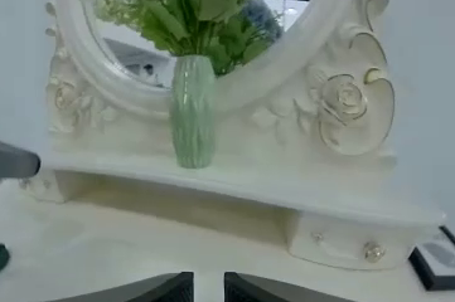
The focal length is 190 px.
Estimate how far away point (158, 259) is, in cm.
21.0
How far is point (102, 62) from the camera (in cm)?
27.9
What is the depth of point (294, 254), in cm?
21.6
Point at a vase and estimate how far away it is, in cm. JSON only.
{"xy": [193, 126], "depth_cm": 19.7}
